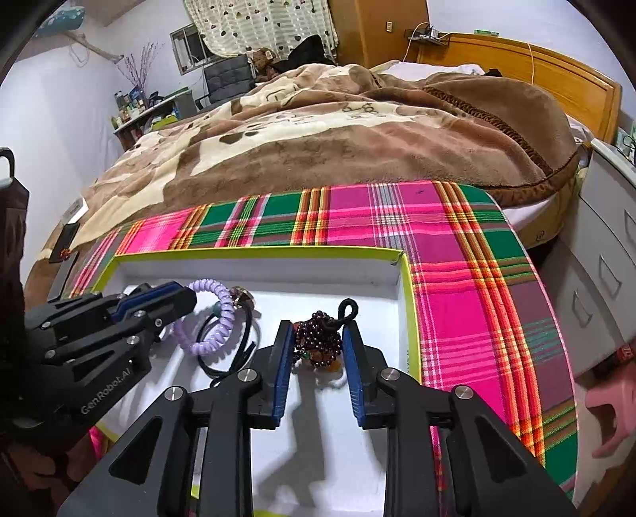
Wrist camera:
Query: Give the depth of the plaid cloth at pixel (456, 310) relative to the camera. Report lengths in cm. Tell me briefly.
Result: In this image, the depth of the plaid cloth at pixel (456, 310) is roughly 14.2 cm.
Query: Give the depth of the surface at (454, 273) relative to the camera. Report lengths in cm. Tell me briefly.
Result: In this image, the depth of the surface at (454, 273) is roughly 16.0 cm.
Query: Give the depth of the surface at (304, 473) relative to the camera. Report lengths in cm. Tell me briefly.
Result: In this image, the depth of the surface at (304, 473) is roughly 9.4 cm.
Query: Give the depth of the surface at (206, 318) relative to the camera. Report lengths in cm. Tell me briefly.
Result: In this image, the depth of the surface at (206, 318) is roughly 16.6 cm.
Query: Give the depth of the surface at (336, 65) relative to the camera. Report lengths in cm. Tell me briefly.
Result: In this image, the depth of the surface at (336, 65) is roughly 172.9 cm.
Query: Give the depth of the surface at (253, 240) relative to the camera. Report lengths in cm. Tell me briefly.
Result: In this image, the depth of the surface at (253, 240) is roughly 21.7 cm.
